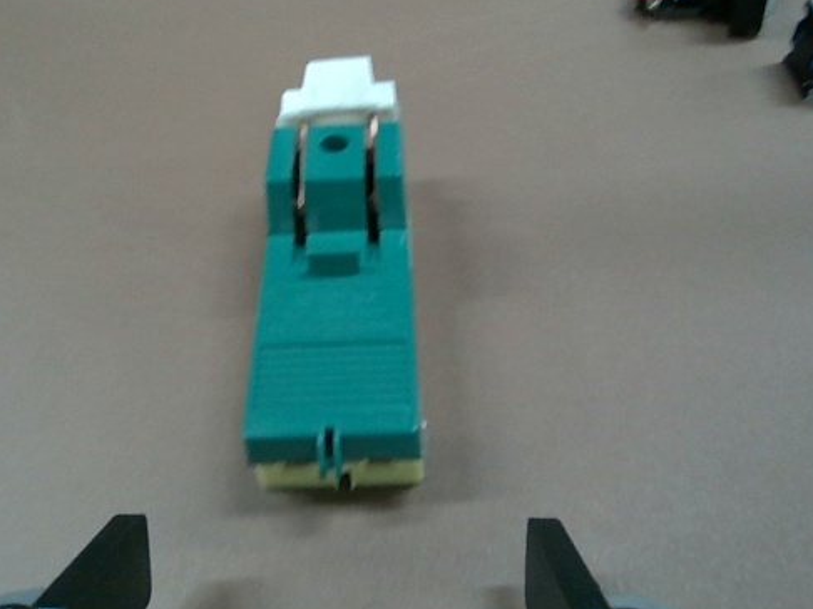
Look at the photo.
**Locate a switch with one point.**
(x=335, y=320)

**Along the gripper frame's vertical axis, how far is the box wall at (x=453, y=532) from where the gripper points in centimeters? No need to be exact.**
I'd need a view that shows the box wall, and this one doesn't.

